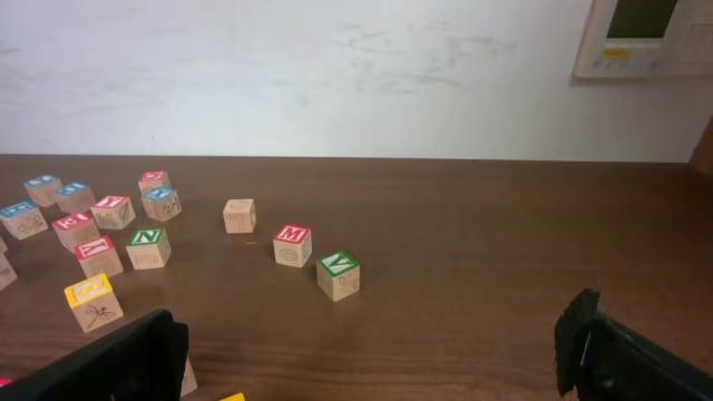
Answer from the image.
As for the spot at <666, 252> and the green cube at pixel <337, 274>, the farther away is the spot at <666, 252>.
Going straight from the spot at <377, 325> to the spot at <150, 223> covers 0.312 meters.
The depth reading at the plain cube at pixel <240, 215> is 0.414 meters.
